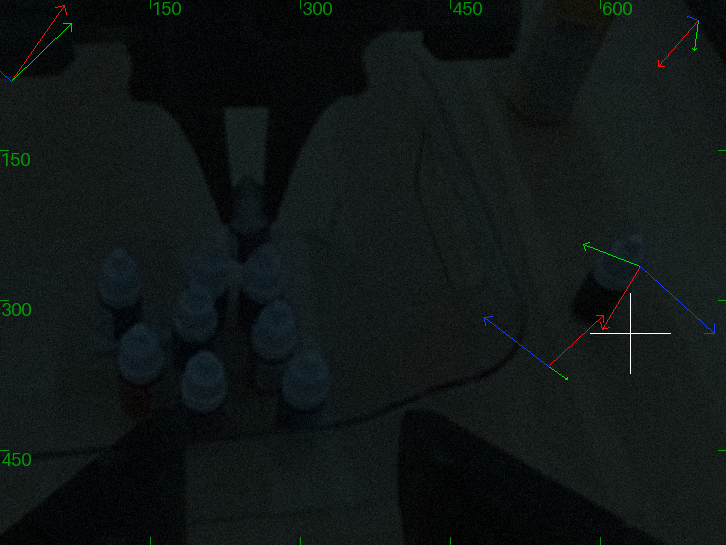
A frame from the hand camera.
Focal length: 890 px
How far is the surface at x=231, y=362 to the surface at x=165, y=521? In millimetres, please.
301
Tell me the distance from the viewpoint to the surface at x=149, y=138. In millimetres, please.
469
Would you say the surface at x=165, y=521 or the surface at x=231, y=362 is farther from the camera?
surface at x=231, y=362
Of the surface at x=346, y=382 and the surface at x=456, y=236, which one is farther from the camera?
surface at x=456, y=236
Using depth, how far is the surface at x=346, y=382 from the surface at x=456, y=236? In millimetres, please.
108
